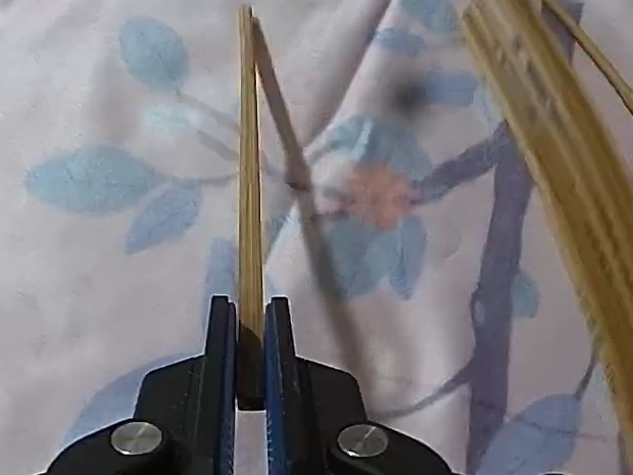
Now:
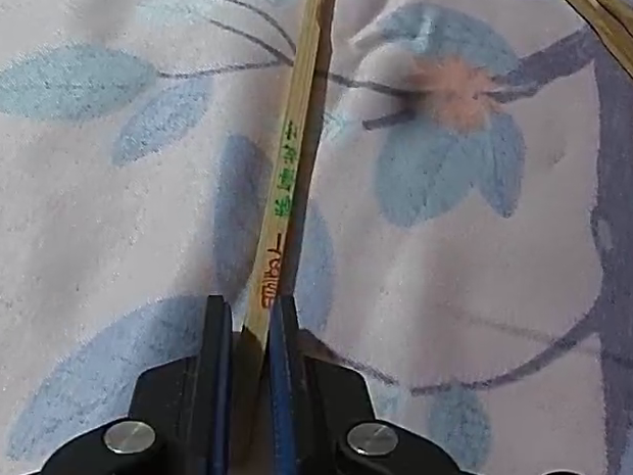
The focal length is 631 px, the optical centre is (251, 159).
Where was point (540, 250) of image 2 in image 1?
[427, 324]
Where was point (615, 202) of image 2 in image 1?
[491, 288]
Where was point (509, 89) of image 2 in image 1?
[422, 193]
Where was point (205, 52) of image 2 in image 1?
[195, 162]
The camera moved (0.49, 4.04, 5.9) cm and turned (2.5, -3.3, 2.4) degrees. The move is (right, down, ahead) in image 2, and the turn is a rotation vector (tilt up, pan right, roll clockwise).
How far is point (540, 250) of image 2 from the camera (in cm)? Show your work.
Match in image 1: (427, 324)
Lens distortion: too large to triangulate
Depth ≈ 13.9 cm
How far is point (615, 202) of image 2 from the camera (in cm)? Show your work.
Match in image 1: (491, 288)
Lens distortion: too large to triangulate
Depth ≈ 14.6 cm
